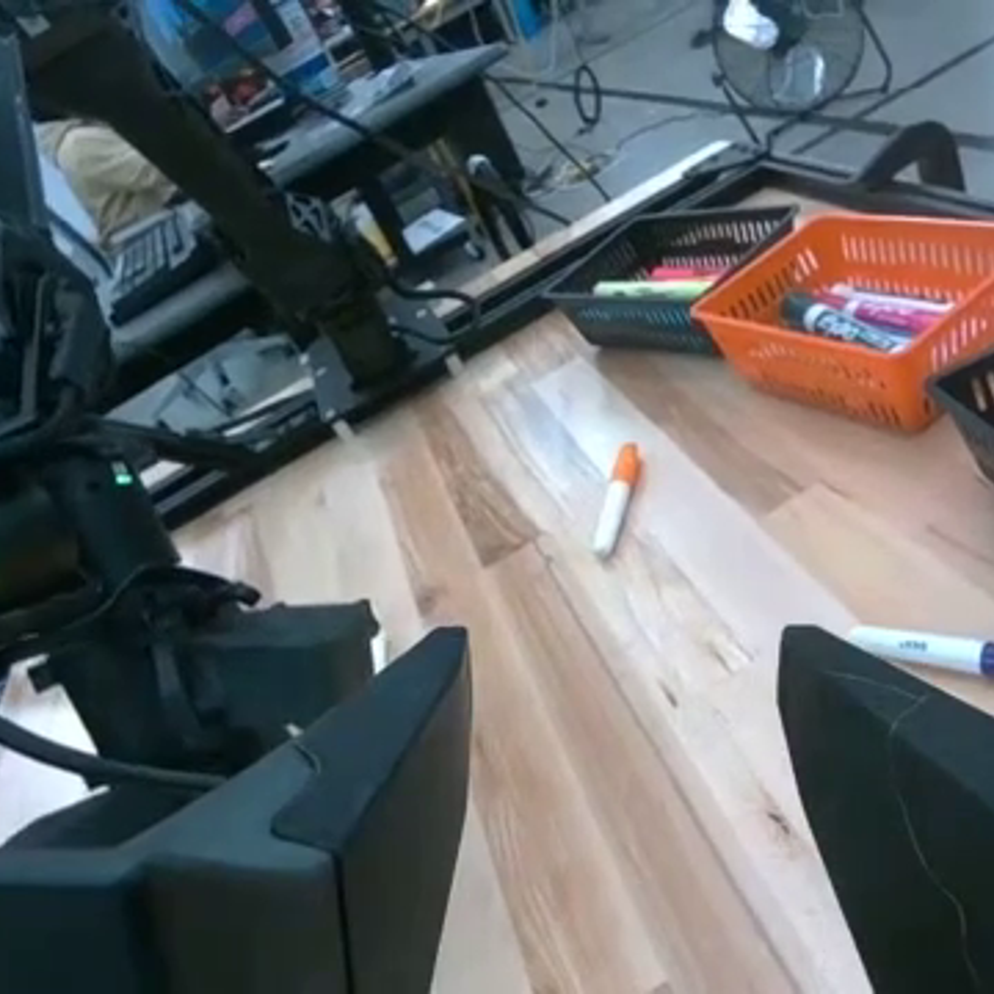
<question>Coming at the purple-capped marker at pixel (989, 658) from the same side as the orange-capped marker at pixel (617, 498): is that the left or right in the camera image?</question>
<answer>Left.</answer>
<question>Which sideways nudge to the orange-capped marker at pixel (617, 498) is the risky one with the purple-capped marker at pixel (989, 658) nearby, left or right from the camera's view?</question>
<answer>Right.</answer>
<question>Ranking the objects by how close they appear to the image's bottom edge, closest first, does the purple-capped marker at pixel (989, 658) rank above the orange-capped marker at pixel (617, 498)?</question>
<answer>Yes.</answer>
<question>Which direction should the orange-capped marker at pixel (617, 498) be pushed, away from the camera or toward the camera, so it ends up the same distance from the lens as the purple-capped marker at pixel (989, 658)?</question>
<answer>Toward the camera.</answer>
